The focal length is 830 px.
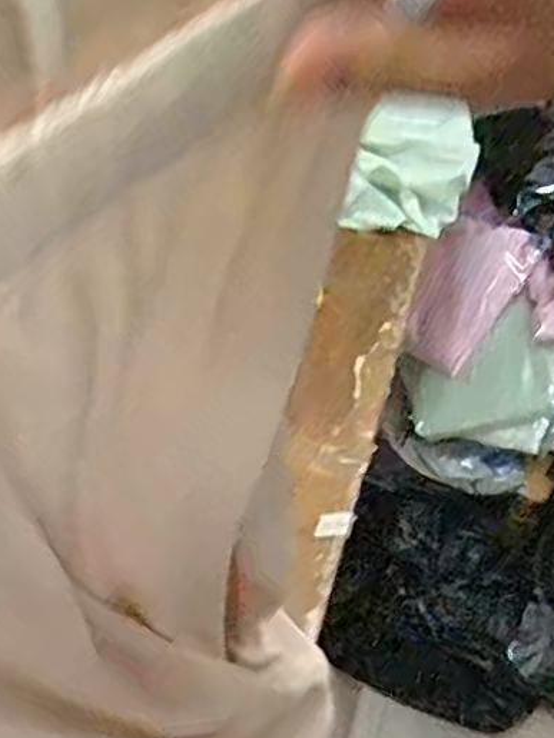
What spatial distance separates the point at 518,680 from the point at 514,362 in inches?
21.34

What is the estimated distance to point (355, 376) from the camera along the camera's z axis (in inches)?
35.31

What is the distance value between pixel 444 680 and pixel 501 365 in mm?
543

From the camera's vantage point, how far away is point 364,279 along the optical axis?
3.282ft

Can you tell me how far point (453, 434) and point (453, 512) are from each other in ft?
0.533

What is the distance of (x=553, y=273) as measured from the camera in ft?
4.216

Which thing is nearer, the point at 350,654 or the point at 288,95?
the point at 288,95

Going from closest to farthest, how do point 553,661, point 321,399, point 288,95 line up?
point 288,95 → point 321,399 → point 553,661

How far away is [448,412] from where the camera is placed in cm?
136.7

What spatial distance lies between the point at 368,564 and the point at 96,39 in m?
1.284

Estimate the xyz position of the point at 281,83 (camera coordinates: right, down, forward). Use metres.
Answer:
(0.002, -0.069, 0.210)

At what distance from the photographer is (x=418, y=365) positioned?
138.0cm

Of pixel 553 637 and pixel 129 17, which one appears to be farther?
pixel 553 637

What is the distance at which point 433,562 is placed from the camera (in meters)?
1.422

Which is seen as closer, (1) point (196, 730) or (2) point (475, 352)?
(1) point (196, 730)

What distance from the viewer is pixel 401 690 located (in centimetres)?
135.1

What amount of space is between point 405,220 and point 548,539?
688 mm

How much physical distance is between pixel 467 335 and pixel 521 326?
0.091 meters

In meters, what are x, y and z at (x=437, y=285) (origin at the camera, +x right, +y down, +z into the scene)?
(0.274, -0.138, 1.391)

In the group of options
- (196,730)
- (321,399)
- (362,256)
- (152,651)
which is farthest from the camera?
(362,256)

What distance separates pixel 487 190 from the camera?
1369mm

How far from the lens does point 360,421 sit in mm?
846

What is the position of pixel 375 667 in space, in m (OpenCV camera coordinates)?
(0.171, 0.510, 1.364)
